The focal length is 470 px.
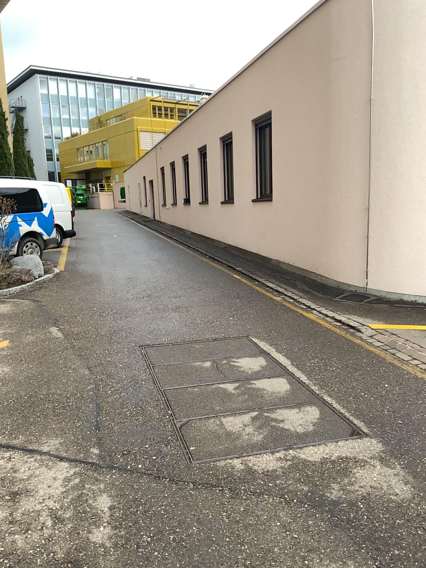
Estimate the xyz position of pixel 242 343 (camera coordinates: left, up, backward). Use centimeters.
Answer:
(-31, -69, -489)

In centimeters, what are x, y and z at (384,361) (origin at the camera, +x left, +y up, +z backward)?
(-162, -79, -446)

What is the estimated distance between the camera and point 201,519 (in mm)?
2271

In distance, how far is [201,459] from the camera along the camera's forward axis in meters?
2.79

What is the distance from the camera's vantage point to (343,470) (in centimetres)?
268

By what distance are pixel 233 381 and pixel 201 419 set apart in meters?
0.72

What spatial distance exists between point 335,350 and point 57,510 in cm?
313

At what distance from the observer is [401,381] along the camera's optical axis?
3996 mm

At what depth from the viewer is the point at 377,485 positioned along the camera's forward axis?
2.54 metres

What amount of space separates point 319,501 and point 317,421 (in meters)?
0.88

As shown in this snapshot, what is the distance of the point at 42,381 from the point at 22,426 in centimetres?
77

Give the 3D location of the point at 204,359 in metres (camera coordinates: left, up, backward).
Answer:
(0.07, -0.77, -4.46)

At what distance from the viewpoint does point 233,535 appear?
2.18m

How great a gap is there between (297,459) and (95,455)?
3.95 feet

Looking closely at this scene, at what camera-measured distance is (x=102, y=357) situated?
4.52m

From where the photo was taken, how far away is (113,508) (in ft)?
7.72

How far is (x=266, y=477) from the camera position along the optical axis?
8.57ft
